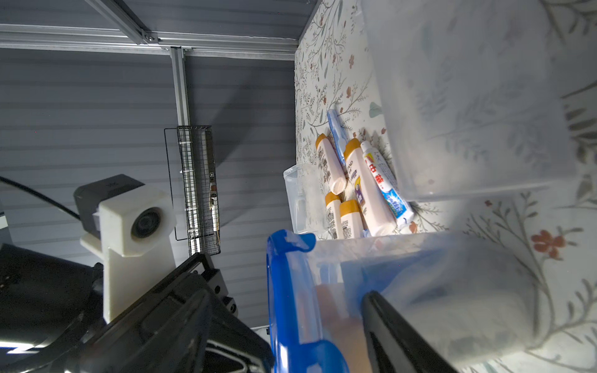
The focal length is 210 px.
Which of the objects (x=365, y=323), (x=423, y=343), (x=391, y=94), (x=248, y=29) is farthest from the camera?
(x=248, y=29)

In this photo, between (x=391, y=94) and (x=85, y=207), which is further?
(x=391, y=94)

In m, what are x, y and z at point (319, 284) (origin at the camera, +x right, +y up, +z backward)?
(0.015, -0.047, -0.104)

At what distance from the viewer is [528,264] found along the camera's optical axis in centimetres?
12.1

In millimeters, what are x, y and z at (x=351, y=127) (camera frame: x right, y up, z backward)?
(97, 81, -326)

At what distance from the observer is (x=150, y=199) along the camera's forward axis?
0.127 meters

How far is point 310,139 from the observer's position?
55.0 cm

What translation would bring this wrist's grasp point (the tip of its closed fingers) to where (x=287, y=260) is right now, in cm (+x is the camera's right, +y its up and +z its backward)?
(-0.2, 1.3, -1.4)

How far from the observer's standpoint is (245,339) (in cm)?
12.5

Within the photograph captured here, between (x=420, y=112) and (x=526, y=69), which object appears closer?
(x=526, y=69)

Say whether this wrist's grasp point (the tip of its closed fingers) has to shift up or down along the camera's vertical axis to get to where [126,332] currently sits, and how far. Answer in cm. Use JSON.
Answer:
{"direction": "down", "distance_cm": 3.2}

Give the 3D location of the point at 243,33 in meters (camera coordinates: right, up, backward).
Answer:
(-0.138, 0.427, -0.639)

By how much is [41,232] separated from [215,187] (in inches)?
23.74

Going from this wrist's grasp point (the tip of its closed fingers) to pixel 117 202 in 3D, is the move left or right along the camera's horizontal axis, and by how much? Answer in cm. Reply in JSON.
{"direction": "left", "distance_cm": 9.9}

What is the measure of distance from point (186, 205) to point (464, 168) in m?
0.707

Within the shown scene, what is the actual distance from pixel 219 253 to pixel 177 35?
657 mm

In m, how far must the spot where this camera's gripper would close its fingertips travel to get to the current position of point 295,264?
0.017

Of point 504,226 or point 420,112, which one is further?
point 420,112

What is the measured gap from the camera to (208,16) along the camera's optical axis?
0.547m

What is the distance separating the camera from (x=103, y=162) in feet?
2.231

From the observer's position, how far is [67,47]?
614 mm

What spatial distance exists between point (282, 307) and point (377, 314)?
0.040 m

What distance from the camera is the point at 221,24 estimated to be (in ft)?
1.931

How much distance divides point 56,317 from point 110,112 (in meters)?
0.718

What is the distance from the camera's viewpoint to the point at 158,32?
616 mm

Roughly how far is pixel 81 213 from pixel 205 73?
2.248 feet

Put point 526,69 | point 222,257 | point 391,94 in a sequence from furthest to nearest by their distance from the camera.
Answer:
point 222,257 > point 391,94 > point 526,69
